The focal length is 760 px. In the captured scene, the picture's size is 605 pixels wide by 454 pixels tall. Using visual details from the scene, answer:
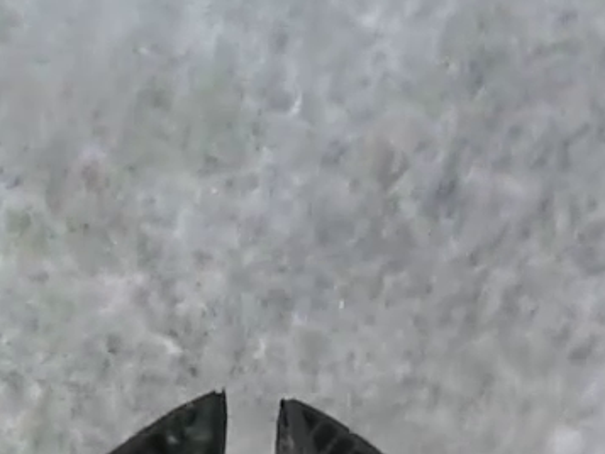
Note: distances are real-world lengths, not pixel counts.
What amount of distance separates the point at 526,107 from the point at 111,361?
4.10 inches

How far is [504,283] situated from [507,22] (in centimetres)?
5.6

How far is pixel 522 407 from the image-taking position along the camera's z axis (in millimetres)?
176

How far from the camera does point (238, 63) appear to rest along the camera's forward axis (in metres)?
0.158

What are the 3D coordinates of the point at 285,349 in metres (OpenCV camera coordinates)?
(-0.004, 0.027, 0.166)

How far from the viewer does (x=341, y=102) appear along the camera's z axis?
0.161 meters

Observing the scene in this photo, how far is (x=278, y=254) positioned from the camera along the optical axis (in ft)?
0.536

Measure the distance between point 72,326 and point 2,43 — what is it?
0.057m

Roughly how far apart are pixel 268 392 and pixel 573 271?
0.243 feet

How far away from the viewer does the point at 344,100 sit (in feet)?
0.529

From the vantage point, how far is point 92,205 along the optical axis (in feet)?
0.516

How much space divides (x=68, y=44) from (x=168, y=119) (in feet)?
0.076

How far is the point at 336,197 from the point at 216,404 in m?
0.057

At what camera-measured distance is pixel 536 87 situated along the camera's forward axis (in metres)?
0.166

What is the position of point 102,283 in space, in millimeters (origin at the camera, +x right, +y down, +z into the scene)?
(-42, 12, 159)

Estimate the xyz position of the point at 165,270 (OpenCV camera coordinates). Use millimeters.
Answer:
(-29, 9, 160)

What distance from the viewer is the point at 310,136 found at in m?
0.161

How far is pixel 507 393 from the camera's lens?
0.175 m
